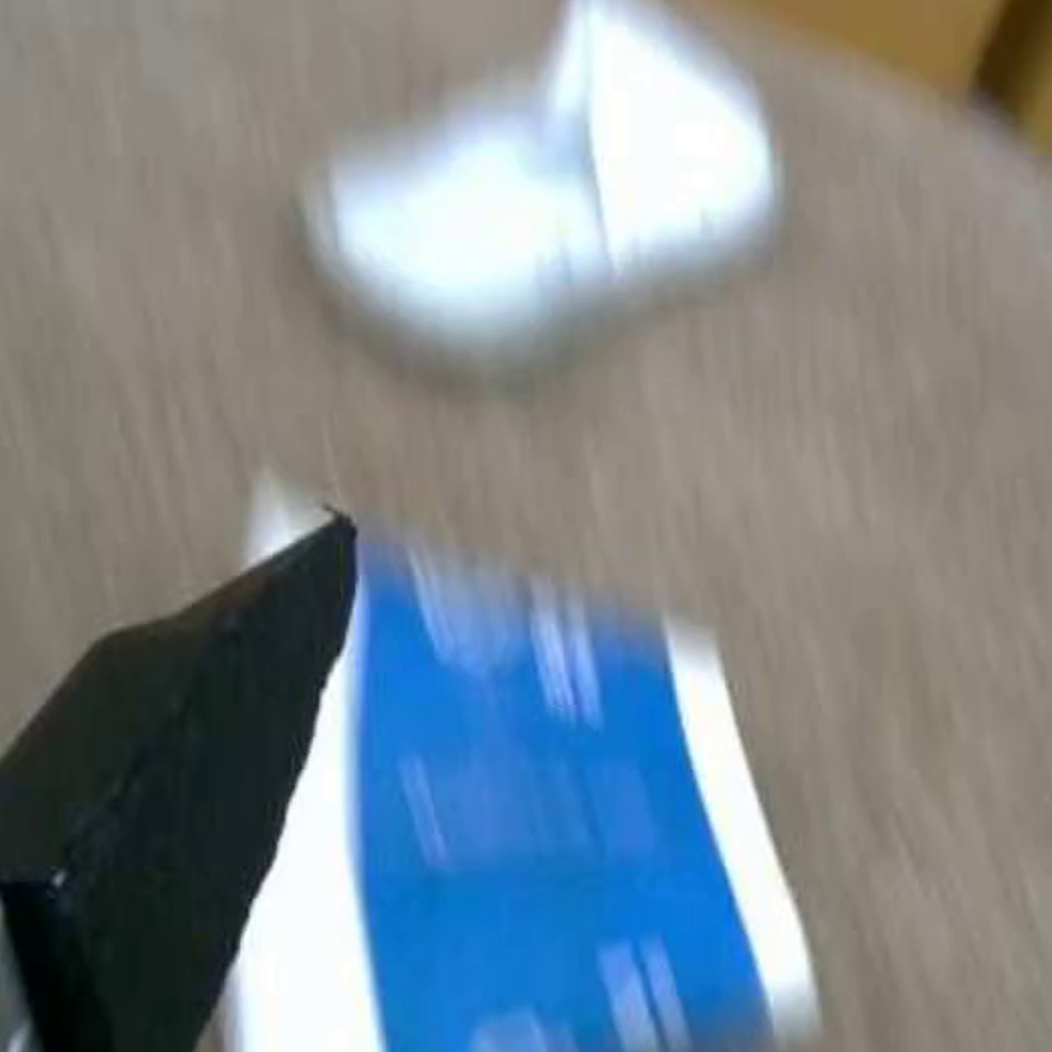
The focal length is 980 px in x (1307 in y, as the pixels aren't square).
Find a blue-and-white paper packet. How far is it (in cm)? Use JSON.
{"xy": [526, 915], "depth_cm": 19.5}
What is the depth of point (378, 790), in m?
0.197
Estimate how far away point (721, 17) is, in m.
0.625
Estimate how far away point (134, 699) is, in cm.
8.6
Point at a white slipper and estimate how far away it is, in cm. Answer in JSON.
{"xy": [485, 233], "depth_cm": 33.5}
